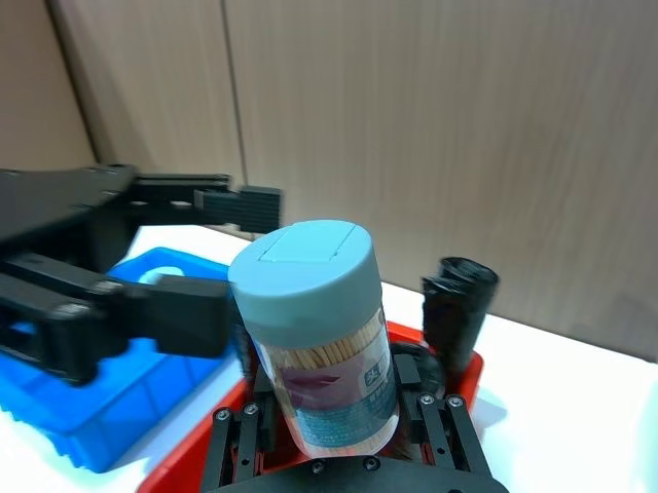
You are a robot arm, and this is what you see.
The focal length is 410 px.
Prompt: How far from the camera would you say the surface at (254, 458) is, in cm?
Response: 12.3

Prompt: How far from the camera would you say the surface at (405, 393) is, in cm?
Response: 14.2

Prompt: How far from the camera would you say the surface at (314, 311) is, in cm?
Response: 10.8

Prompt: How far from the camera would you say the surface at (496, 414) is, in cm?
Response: 39.2

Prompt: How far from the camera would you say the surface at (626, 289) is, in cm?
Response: 42.5

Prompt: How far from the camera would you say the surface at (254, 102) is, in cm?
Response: 57.9

